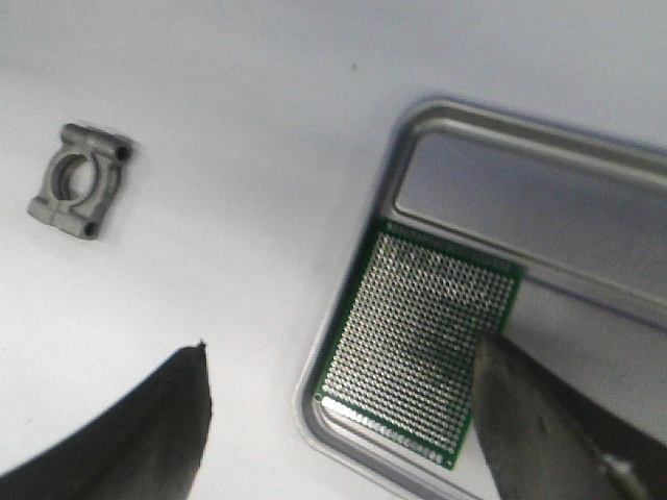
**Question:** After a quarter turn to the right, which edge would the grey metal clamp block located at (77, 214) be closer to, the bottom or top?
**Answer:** Top.

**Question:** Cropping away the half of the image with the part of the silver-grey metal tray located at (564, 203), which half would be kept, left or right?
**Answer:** Left.

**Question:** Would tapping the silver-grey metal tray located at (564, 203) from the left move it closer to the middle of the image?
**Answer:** No.

